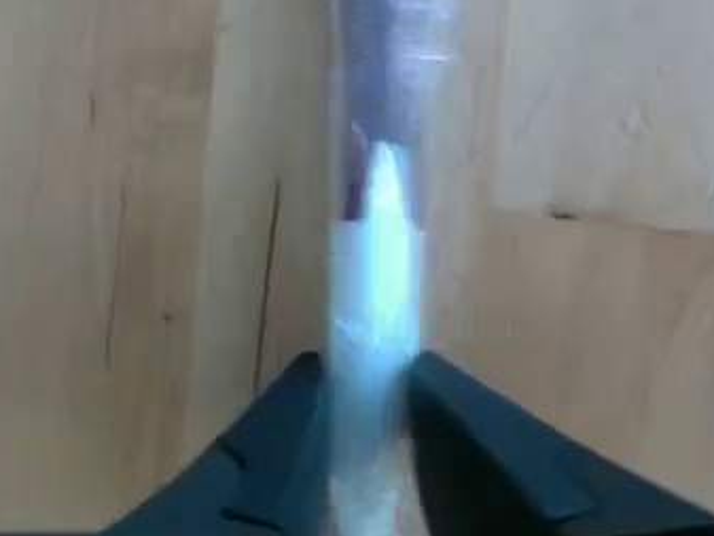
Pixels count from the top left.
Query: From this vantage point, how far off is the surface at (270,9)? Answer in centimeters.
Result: 9.7 cm
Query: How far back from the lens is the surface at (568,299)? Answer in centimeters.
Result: 10.8 cm
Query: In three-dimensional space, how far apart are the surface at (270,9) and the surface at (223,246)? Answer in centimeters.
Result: 3.4 cm
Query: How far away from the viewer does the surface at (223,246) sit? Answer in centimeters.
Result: 9.9 cm
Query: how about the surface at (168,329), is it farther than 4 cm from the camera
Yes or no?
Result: yes
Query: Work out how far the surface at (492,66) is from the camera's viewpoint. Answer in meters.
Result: 0.102 m
